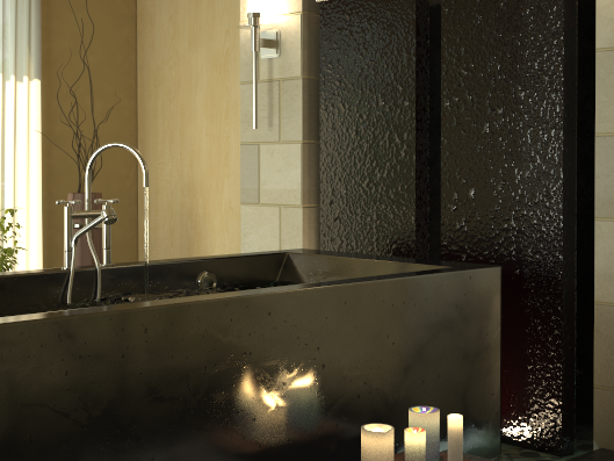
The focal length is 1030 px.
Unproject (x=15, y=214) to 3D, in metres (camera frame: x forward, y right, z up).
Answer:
(5.87, -1.68, 0.09)

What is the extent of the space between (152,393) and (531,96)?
6.69ft

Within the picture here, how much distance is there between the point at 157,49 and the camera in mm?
6288

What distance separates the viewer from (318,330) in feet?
10.4

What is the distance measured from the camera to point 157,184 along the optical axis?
250 inches

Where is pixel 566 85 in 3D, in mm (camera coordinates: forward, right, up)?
(3919, 986, 551)

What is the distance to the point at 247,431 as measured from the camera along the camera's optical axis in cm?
299

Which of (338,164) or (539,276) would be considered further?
(338,164)

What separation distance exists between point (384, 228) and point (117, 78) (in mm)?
2514

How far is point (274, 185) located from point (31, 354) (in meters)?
2.69

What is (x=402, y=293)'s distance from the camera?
3438 mm

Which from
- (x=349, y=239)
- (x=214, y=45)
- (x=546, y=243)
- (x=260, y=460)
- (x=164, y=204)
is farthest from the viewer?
(x=164, y=204)

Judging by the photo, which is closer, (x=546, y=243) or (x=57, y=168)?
(x=546, y=243)

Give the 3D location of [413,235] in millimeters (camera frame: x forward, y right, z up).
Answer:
(4476, 461, -19)

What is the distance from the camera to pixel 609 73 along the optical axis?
12.3 feet

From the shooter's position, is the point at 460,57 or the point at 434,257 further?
the point at 434,257

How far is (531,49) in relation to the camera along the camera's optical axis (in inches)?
158

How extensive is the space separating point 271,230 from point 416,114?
3.50 feet

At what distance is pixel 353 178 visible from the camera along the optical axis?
4.72m

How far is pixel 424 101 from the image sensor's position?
4457 millimetres

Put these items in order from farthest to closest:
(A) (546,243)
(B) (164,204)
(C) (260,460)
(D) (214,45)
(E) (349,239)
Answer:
(B) (164,204) > (D) (214,45) > (E) (349,239) > (A) (546,243) > (C) (260,460)

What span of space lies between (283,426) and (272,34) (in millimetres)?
2481

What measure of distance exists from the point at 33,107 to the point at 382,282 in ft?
10.7
